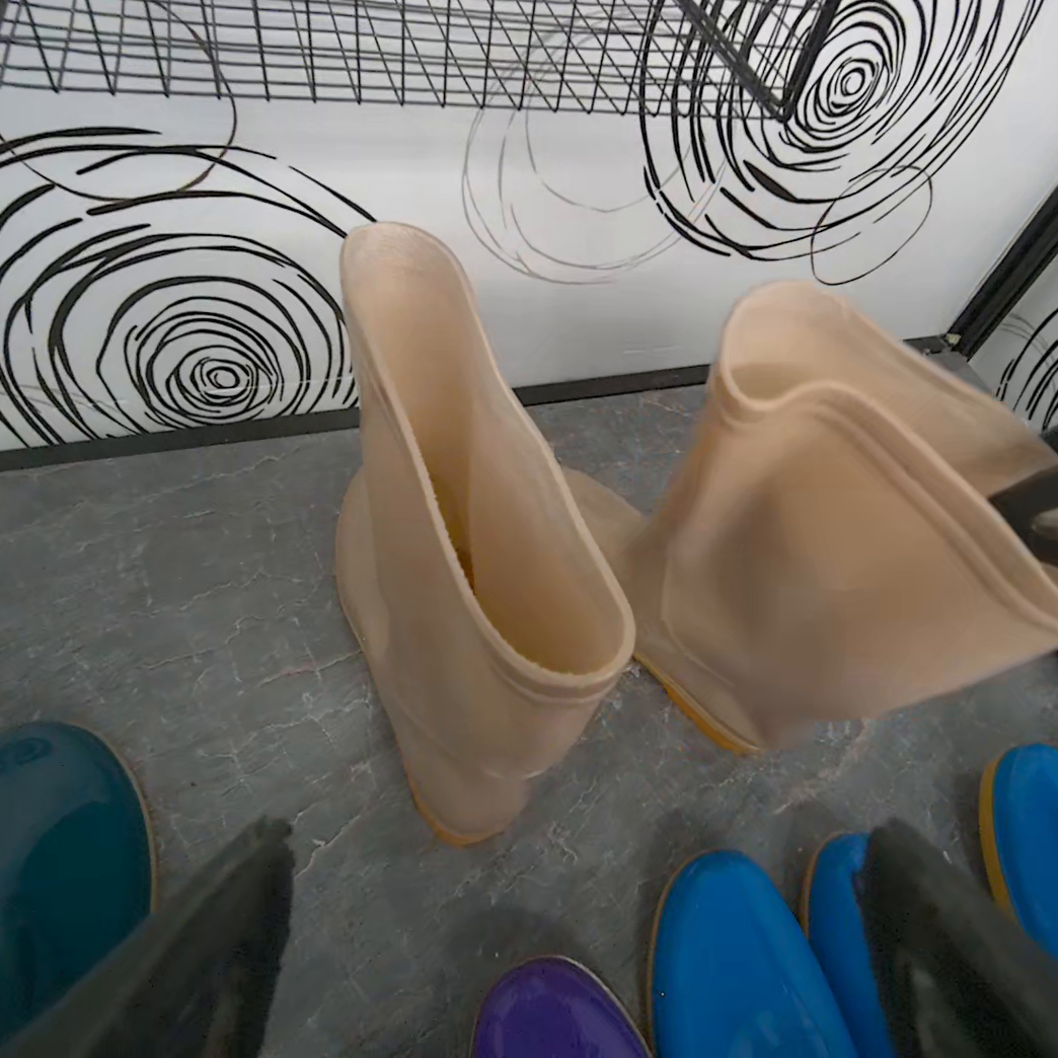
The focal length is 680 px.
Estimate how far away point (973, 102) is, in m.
0.549
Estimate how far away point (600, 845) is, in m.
0.383
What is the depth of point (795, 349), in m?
0.262
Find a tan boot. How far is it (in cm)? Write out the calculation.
Location: (826, 574)
Edges: (745, 297), (912, 701)
Size in pixels = √((912 − 745)² + (701 − 297)²) = 437 px
Real size ≈ 16.1 cm
Distance from the camera = focal length × real size ÷ size in pixels = 680 × 16.1 ÷ 437 = 25.1 cm
